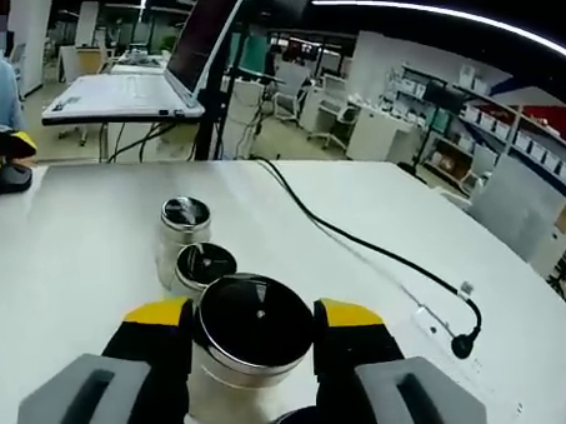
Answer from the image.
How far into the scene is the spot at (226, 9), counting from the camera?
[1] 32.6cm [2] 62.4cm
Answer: [1] 32.6cm
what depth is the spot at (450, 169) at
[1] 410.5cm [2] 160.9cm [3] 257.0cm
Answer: [1] 410.5cm
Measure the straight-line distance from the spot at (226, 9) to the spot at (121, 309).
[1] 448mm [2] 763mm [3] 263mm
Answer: [1] 448mm
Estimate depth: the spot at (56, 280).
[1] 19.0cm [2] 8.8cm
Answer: [1] 19.0cm
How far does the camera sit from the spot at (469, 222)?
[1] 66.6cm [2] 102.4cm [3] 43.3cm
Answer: [1] 66.6cm
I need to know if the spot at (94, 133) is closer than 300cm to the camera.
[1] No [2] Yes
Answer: [2] Yes
